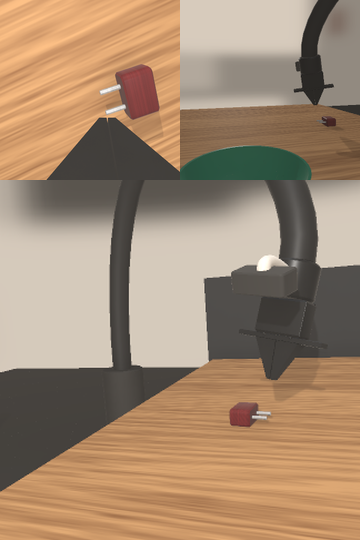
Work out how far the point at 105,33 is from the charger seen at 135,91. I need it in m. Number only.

0.054

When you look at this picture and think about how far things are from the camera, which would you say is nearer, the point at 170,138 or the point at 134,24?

point at 134,24

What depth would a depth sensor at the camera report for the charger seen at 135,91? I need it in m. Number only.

0.148

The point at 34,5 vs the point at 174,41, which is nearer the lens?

point at 34,5

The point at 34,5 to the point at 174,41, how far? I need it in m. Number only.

0.121

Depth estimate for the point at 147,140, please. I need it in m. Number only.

0.188

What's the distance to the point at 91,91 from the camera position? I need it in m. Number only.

0.166

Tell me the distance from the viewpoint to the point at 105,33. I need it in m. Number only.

0.154

